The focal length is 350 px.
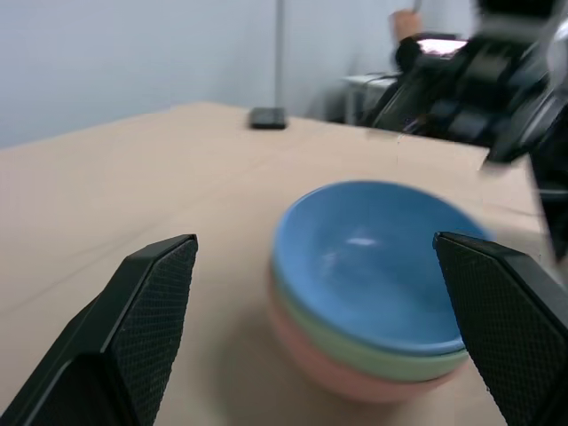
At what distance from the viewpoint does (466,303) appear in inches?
3.37

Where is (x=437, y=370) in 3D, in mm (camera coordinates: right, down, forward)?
(70, 71, 158)

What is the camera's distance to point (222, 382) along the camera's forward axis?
0.213 metres

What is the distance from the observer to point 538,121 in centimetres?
17.1

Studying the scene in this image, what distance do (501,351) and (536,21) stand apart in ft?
0.631

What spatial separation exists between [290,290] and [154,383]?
11.1cm

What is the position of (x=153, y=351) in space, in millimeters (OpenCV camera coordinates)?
(-26, 27, 70)

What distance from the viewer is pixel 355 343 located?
157mm

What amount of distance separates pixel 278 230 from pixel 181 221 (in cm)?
20.4

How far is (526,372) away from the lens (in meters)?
0.064

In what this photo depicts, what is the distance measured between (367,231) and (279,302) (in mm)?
101

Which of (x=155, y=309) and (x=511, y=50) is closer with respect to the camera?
(x=155, y=309)

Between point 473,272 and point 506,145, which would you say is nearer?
point 473,272

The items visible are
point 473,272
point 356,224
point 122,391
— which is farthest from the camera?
point 356,224

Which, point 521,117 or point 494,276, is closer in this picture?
point 494,276

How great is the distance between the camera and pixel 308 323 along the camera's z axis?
0.563 feet

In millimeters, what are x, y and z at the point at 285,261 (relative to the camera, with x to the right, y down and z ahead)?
(1, 27, 202)

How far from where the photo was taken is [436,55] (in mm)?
203

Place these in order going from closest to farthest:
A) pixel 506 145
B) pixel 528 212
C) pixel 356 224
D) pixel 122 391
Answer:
pixel 122 391, pixel 506 145, pixel 356 224, pixel 528 212

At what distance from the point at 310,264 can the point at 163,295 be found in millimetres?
169

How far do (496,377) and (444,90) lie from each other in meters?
0.176

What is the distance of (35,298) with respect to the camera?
0.281m

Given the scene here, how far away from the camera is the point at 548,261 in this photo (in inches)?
13.35
